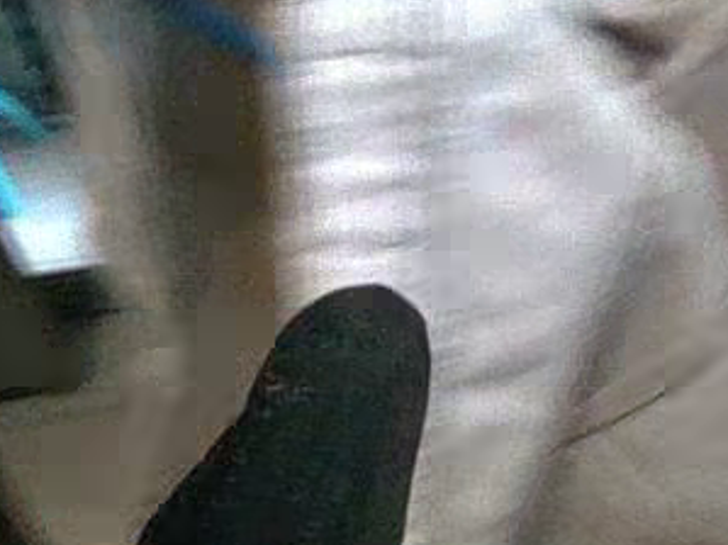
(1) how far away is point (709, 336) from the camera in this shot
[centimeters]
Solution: Around 24.2 centimeters
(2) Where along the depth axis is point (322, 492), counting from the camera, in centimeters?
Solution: Around 6.8 centimeters
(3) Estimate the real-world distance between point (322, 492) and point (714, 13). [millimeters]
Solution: Around 204 millimeters
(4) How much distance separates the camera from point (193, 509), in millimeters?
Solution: Around 69 millimeters
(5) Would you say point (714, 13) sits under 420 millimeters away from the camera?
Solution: Yes
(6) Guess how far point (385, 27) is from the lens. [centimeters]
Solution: Around 20.4 centimeters
